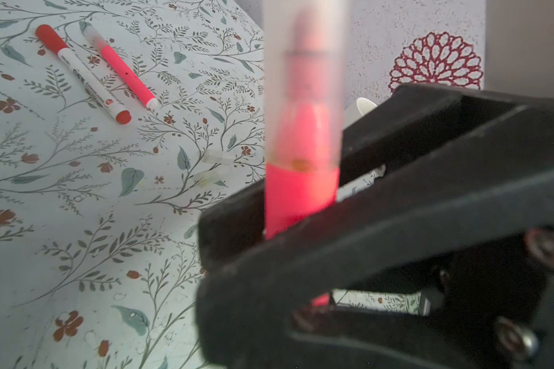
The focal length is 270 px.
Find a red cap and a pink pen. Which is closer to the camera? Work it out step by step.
Red cap: at (47, 35), depth ≈ 30.5 cm
Pink pen: at (90, 32), depth ≈ 34.4 cm
Depths: 30.5 < 34.4
Closer to the camera: red cap
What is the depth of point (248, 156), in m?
0.378
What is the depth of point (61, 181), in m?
0.240
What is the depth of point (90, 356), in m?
0.188
